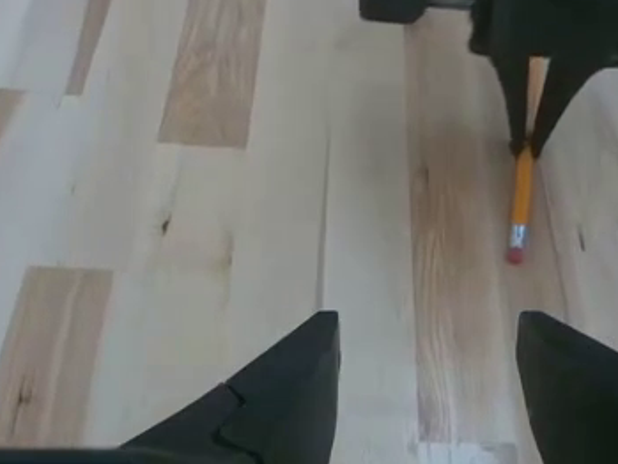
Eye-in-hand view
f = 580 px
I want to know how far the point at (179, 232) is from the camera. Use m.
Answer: It's about 0.286m away.
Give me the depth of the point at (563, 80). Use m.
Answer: That's 0.276m.
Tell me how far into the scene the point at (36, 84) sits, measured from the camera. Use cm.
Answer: Maybe 32.5cm.
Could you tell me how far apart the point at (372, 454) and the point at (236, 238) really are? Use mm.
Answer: My estimate is 118mm.
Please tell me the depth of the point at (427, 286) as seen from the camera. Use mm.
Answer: That's 277mm.
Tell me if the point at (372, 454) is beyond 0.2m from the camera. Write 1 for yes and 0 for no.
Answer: 1
